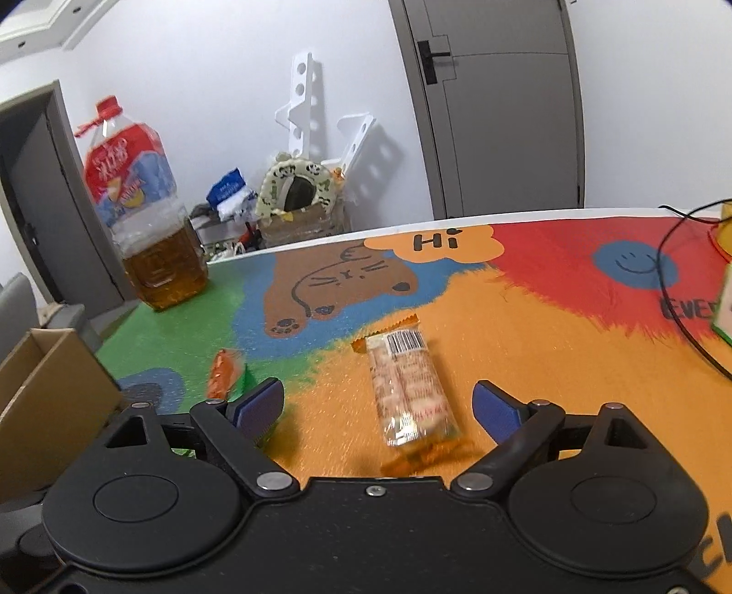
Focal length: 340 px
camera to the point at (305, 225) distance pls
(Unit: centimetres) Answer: Depth: 158 cm.
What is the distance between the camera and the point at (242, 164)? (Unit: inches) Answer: Around 69 in.
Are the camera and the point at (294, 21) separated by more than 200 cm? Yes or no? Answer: no
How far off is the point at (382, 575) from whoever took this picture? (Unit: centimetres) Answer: Looks like 4 cm.
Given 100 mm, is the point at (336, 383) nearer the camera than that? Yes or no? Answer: no
